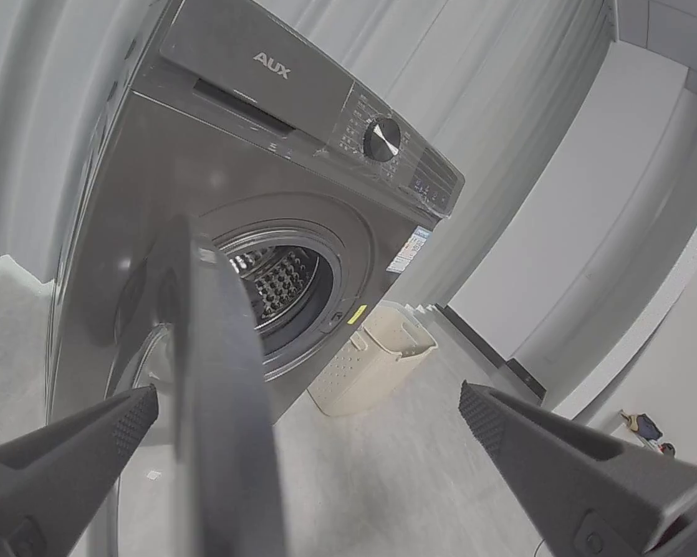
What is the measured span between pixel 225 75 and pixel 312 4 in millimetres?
652

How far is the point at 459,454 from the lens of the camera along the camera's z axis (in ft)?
4.374

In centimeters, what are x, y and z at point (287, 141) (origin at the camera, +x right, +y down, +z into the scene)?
(-6.6, -15.2, 33.4)

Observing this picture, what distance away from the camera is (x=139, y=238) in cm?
30.9

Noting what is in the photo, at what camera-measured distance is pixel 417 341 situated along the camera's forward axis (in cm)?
126.3

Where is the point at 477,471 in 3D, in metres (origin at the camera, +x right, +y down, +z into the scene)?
(0.572, 0.845, 1.296)

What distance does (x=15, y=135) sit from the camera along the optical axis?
1.483ft

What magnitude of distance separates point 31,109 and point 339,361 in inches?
43.21

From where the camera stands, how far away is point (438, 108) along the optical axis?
1.204m

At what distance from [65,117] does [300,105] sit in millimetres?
621

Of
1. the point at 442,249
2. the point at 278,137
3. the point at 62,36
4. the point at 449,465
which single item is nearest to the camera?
the point at 278,137

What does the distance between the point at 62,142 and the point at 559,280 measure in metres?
2.992

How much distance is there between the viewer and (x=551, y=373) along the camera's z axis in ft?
8.261

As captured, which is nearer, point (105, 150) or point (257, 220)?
point (105, 150)

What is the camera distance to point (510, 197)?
225.3cm

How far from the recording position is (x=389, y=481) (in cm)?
100.0

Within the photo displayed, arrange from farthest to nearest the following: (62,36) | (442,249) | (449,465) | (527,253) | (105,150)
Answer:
1. (527,253)
2. (442,249)
3. (449,465)
4. (62,36)
5. (105,150)

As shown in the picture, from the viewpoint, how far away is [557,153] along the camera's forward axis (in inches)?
91.10

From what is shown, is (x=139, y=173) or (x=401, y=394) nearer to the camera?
(x=139, y=173)

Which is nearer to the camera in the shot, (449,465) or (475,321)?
(449,465)

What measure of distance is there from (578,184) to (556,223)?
35.9cm

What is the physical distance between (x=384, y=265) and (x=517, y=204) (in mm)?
2282

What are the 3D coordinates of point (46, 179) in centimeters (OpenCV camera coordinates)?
(-71.9, -21.4, 54.5)
